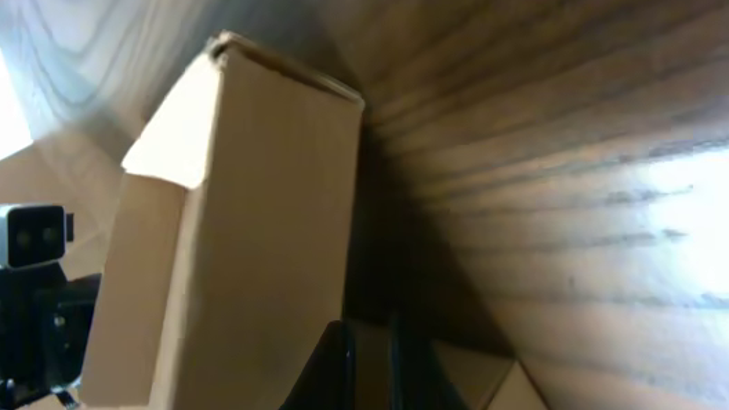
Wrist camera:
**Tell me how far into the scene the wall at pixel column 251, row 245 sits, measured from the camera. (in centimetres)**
10.3 centimetres

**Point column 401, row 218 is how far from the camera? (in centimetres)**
14.4 centimetres

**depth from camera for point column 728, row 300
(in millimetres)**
86 millimetres

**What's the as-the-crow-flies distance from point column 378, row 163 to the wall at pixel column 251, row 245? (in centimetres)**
4.8 centimetres

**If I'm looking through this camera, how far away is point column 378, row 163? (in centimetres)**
13.4 centimetres

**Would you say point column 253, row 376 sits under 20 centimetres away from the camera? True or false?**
true

